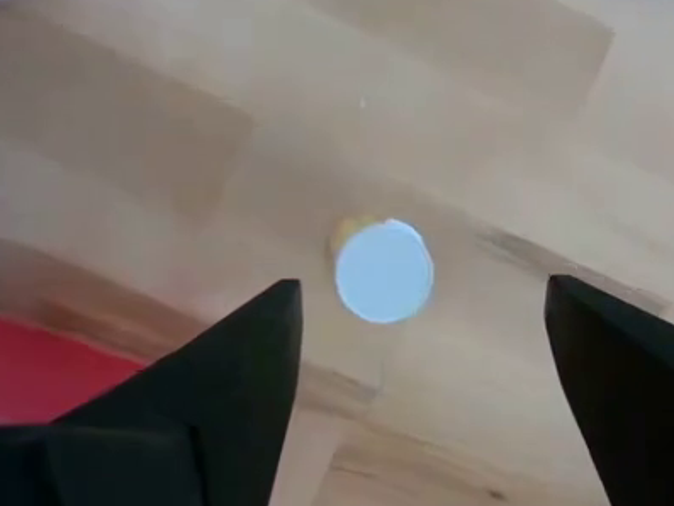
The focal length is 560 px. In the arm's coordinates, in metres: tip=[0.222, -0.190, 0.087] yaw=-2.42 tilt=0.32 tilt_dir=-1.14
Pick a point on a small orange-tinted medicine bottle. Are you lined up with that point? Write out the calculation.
Small orange-tinted medicine bottle: at (386, 270)
Going straight down, the gripper lands at: (413, 275)
Offset right in the picture ≈ -0.007 m
Offset up in the picture ≈ 0.001 m
Picture right, in the arm's axes = (cos(yaw), sin(yaw)) = (cos(-2.42), sin(-2.42)) = (-0.751, -0.661)
Picture up, in the arm's axes = (-sin(yaw), cos(yaw)) = (0.661, -0.751)
Move = offset right * picture right + offset up * picture up = -0.007 * (-0.751, -0.661) + 0.001 * (0.661, -0.751) = (0.006, 0.004) m
Target = tip + move = (0.222, -0.190) + (0.006, 0.004) = (0.228, -0.186) m
Distance to move = sqrt(0.006^2 + 0.004^2) = 0.007 m
Lined up (within 0.02 m)? 0.007 < 0.02, so yes
